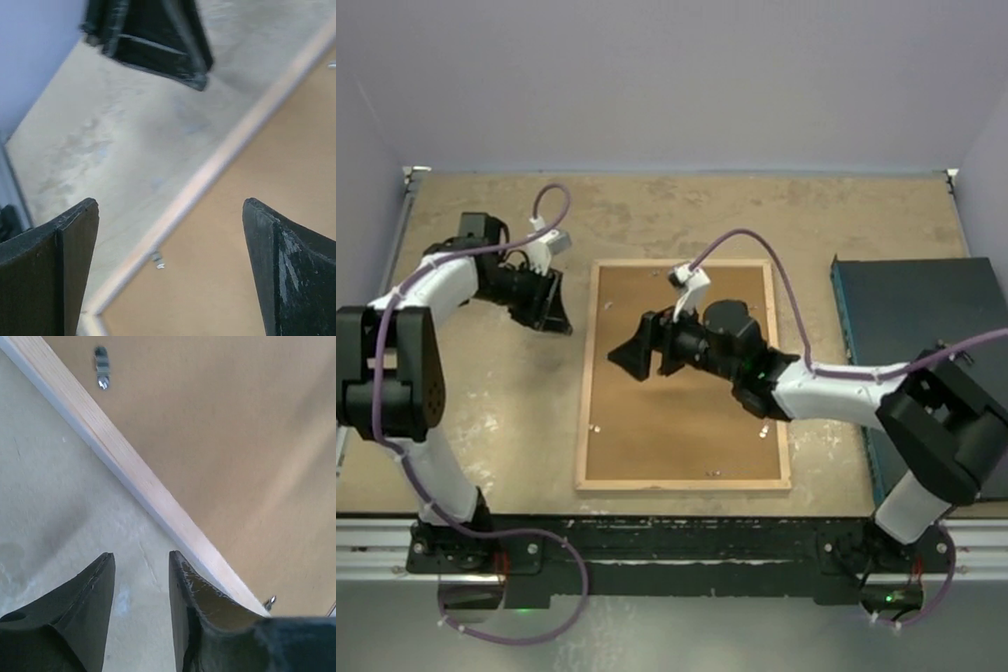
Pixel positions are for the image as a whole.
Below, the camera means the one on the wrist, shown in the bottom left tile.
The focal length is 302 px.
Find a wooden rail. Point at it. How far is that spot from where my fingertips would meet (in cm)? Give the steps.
Where the fingertips would meet: at (142, 557), depth ≈ 14.8 cm
Wooden rail: at (136, 476), depth ≈ 18.5 cm
Forward = object depth - fingertip depth = 18.5 - 14.8 = 3.7 cm
Right of the fingertips ≈ -0.5 cm
Down from the fingertips ≈ -4.4 cm
Total distance = √(forward² + right² + down²) = √(3.7² + (-0.5)² + (-4.4)²) = 5.8 cm
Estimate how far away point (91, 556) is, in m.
0.19
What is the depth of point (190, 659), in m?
0.07
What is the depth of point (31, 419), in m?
0.16
